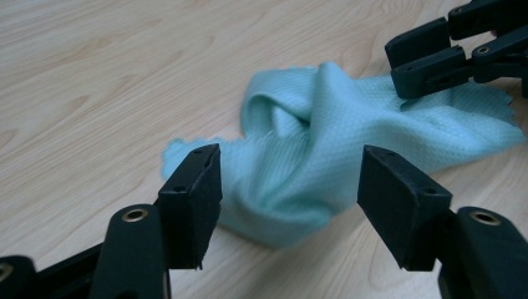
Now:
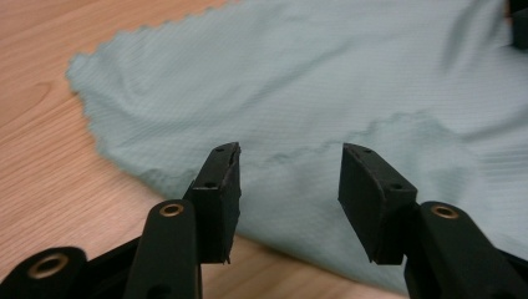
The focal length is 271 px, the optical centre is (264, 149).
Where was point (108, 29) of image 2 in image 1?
[66, 86]
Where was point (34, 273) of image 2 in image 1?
on the gripper
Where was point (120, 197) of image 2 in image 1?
[65, 210]
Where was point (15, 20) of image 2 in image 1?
out of view
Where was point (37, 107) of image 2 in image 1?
[3, 149]
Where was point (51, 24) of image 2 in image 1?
[19, 86]
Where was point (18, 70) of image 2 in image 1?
out of view
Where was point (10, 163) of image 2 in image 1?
out of view
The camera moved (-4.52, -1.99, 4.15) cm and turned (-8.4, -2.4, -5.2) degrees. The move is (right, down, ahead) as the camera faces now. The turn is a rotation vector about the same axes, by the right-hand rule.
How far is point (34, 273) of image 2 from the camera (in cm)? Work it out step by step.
Match in image 1: it moves with the camera, so can't triangulate
Estimated depth ≈ 5.1 cm
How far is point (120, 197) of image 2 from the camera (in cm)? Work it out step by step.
Match in image 1: (65, 210)
Lens distortion: small
With the camera's turn undone = (65, 210) rotated by (8.4, 2.4, 5.2) degrees = (82, 151)
Parallax in y = 151 − 197 = -46 px
Pixels from centre = 151 − 149 = 2 px
Depth = (focal length × move down − pixels from centre × move ahead) / parallax = (271 × (-1.99) − 2 × 4.15) / (-46) = (-539.29 − 8.3) / (-46) = -547.59 / (-46) = 11.9 cm
